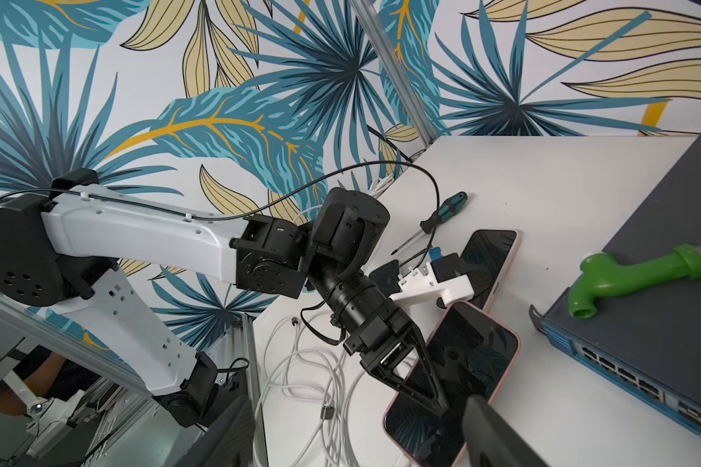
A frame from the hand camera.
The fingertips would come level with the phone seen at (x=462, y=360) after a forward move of 15 cm.
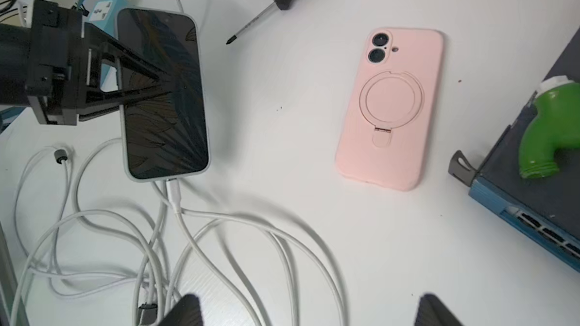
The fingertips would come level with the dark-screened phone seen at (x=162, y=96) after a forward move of 23 cm.
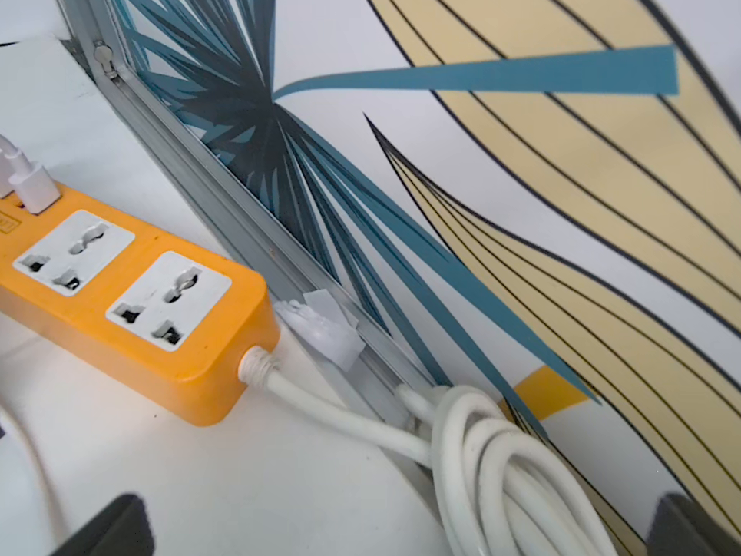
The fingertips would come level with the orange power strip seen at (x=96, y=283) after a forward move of 11 cm.
